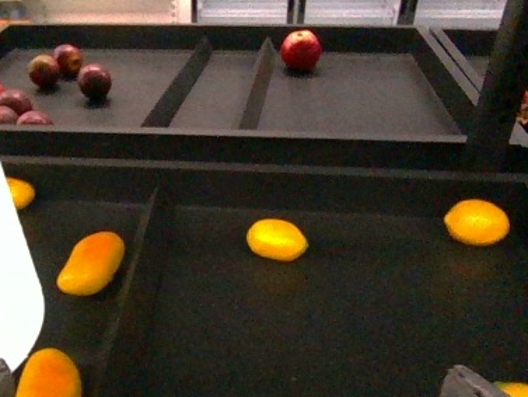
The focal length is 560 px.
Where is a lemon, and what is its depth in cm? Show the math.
Location: (475, 222)
Endpoints: (476, 199), (476, 244)
Apparent size = 244 − 199 = 45 px
Real size ≈ 6.7 cm
Depth = focal length × real size ÷ apparent size = 560 × 6.7 ÷ 45 = 83.4 cm
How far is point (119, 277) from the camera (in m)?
0.776
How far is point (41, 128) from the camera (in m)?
1.025
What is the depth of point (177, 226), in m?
0.875
